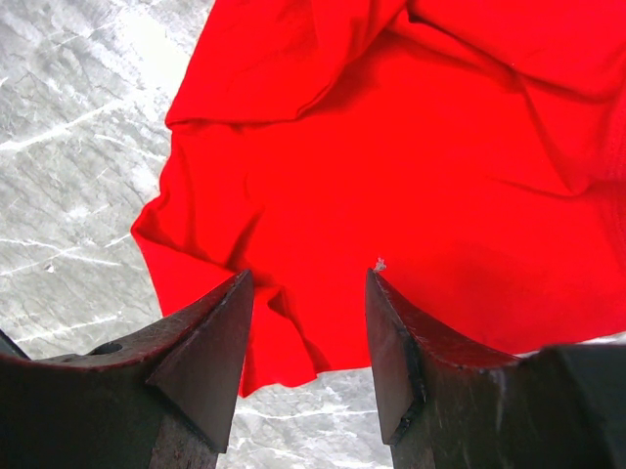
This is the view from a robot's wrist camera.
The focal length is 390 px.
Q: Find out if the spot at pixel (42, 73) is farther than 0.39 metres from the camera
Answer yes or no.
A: No.
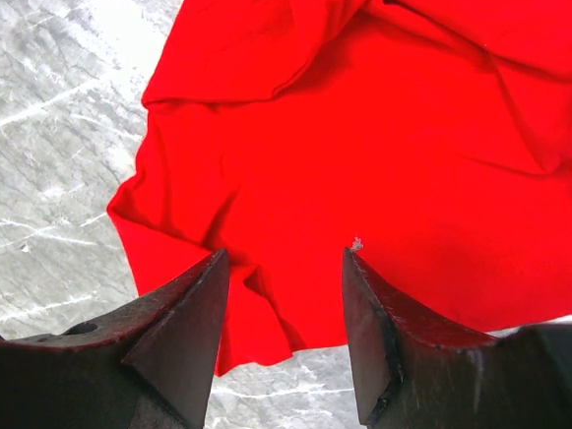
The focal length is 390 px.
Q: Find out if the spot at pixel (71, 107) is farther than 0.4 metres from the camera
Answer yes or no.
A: No.
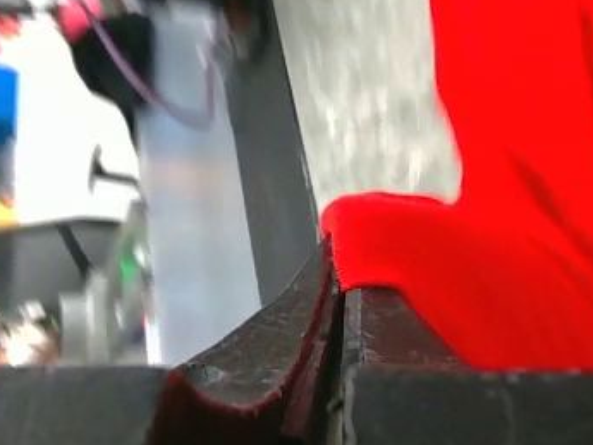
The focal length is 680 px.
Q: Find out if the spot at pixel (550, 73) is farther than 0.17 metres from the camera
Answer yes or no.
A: Yes.
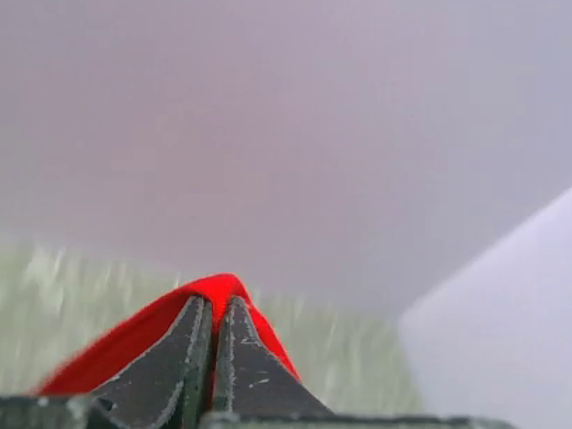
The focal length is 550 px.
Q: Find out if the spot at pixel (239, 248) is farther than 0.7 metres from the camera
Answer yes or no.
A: Yes.
